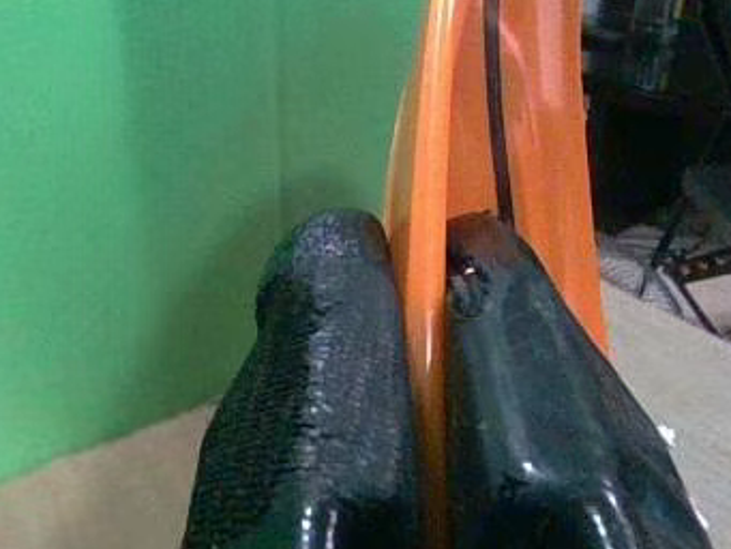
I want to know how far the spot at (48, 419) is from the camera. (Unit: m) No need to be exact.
0.33m, roughly.
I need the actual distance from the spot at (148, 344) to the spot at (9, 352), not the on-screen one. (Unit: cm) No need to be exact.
About 5cm apart.
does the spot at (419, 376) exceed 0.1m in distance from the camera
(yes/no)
No
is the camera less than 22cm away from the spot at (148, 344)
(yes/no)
No
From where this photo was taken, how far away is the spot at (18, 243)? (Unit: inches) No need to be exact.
Roughly 11in from the viewpoint.
